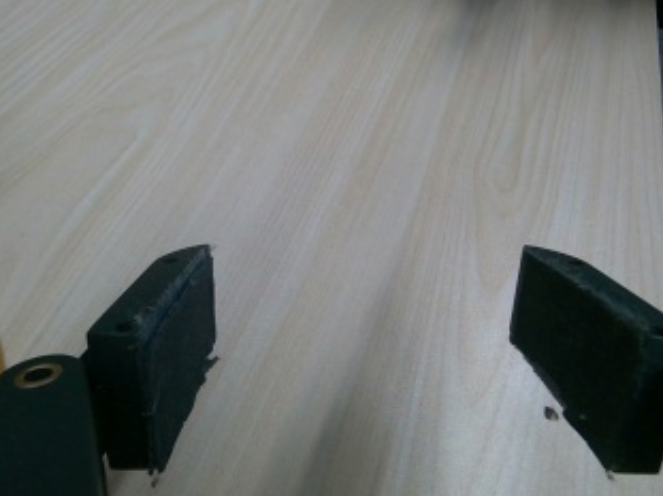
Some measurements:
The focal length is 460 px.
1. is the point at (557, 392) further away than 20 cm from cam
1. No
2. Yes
1
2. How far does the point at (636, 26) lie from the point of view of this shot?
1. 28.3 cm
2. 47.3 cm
1
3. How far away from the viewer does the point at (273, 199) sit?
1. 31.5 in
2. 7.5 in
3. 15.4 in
2
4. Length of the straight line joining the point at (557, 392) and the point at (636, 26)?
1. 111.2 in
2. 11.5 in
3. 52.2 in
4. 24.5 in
2
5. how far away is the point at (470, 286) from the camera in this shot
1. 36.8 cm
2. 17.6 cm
2
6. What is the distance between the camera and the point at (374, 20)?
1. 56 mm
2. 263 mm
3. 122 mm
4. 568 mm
2
